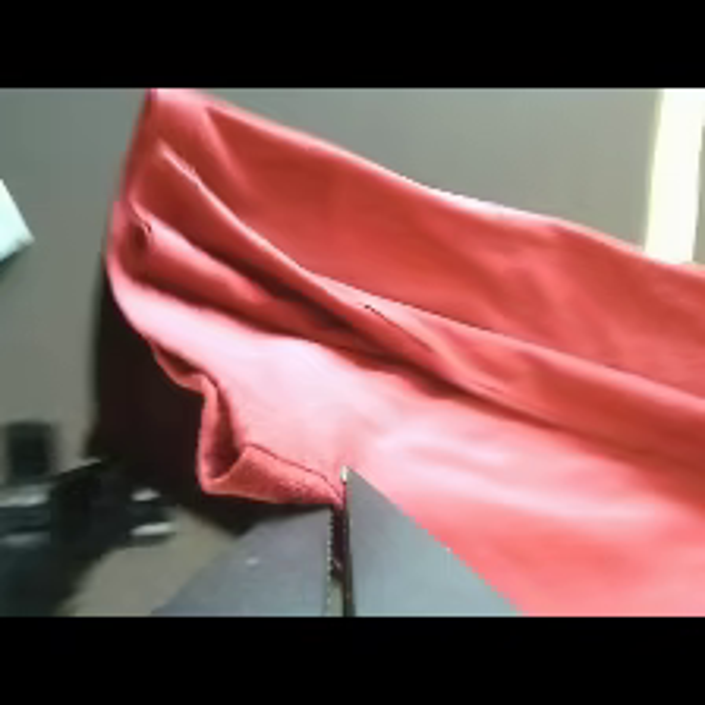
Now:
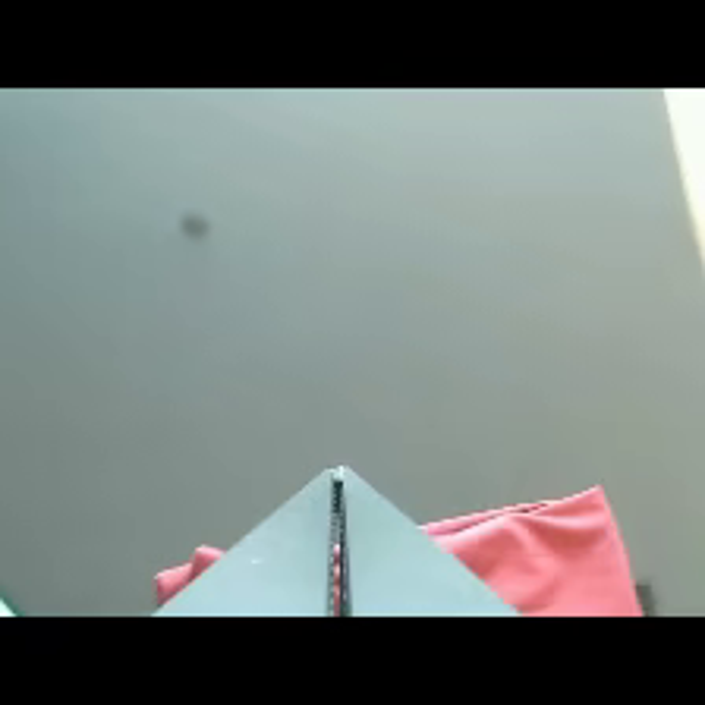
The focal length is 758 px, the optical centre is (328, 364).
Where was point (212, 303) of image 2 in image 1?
out of view
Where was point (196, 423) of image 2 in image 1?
out of view
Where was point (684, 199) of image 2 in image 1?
out of view
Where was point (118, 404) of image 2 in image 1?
out of view
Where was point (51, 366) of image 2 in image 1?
out of view
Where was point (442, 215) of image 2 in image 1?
out of view
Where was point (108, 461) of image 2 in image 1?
out of view
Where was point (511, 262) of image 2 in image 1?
out of view
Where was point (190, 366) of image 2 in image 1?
out of view
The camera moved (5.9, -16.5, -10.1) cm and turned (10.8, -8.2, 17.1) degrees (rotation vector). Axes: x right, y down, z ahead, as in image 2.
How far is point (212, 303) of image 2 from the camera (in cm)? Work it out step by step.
Same point in image 1: out of view, so can't triangulate
Depth by eye ≈ 56.0 cm
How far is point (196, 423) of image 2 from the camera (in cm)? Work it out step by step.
Same point in image 1: out of view, so can't triangulate
Depth by eye ≈ 52.9 cm
